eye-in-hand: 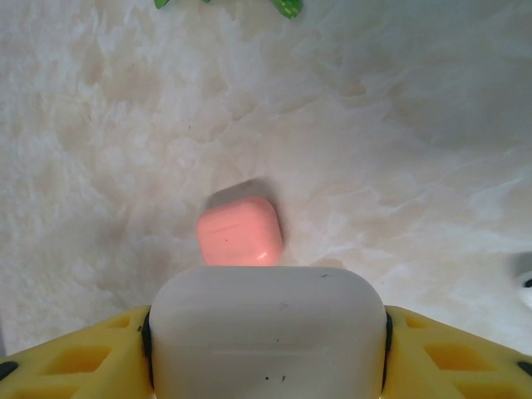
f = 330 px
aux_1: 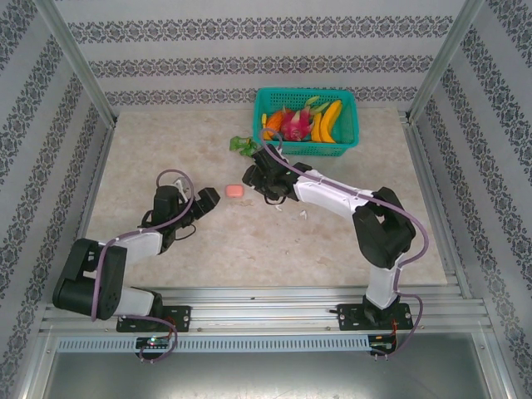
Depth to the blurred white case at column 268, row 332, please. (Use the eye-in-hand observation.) 7.4 centimetres.
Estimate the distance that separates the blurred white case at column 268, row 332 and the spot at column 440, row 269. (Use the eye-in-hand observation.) 11.8 centimetres.
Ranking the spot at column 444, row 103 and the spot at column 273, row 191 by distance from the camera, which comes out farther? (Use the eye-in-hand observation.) The spot at column 273, row 191.
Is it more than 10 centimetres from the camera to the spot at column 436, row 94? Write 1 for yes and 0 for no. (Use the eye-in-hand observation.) 1
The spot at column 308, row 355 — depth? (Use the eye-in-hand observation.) 7.4 centimetres.
